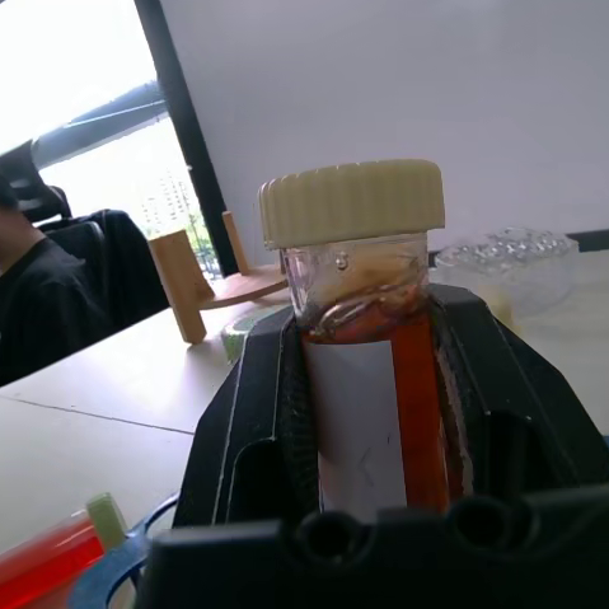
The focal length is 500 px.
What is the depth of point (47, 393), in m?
0.588
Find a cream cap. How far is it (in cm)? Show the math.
Pixel: (331, 204)
Endpoints: (260, 212), (441, 191)
Apparent span = sqrt((441 - 260)**2 + (212 - 191)**2) = 182 px
True span ~ 3.0 cm
Distance from the camera = focal length * true span / apparent span = 500 * 3.0 / 182 = 8.2 cm
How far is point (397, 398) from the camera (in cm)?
8.6
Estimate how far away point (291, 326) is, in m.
0.091
